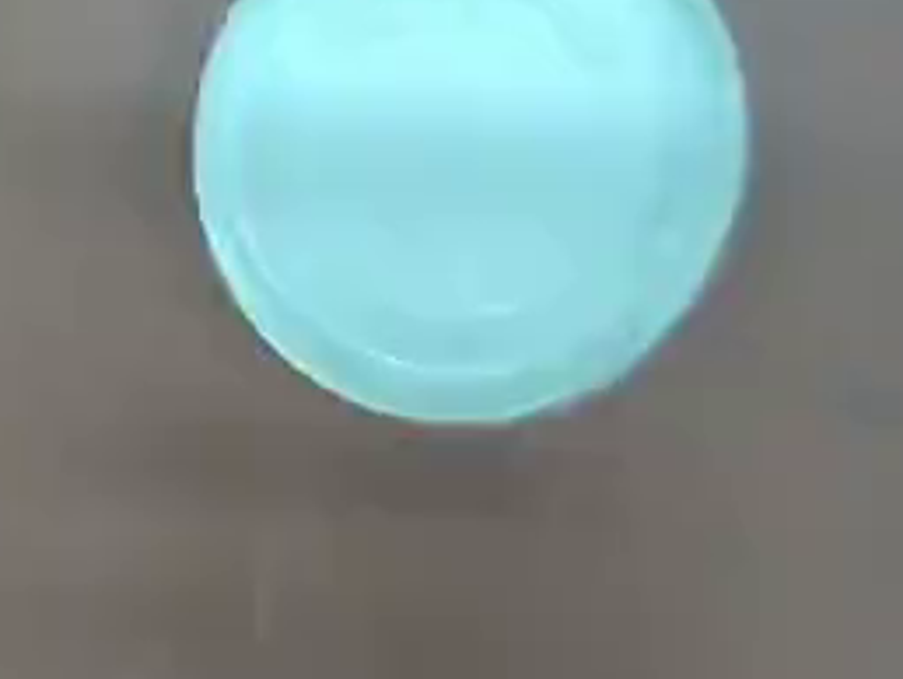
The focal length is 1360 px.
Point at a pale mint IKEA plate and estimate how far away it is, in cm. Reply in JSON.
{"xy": [470, 110], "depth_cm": 46.3}
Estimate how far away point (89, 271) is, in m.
0.493
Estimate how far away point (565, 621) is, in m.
0.549
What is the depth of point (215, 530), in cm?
53.5
